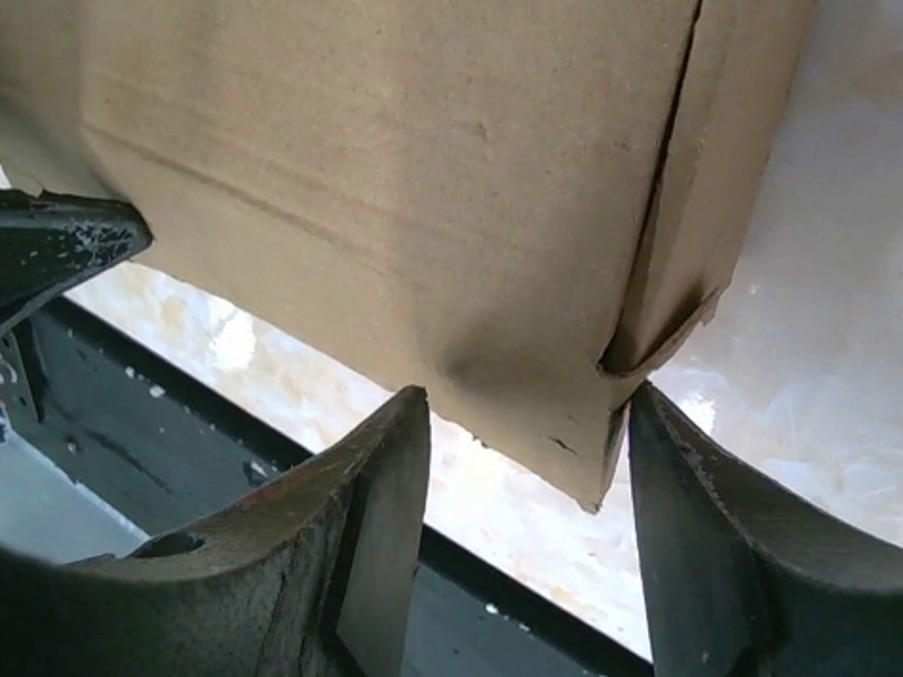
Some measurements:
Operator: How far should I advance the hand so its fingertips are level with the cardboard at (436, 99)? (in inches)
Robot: 0.8 in more.
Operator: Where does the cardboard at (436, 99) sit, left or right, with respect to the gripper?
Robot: I'd say left.
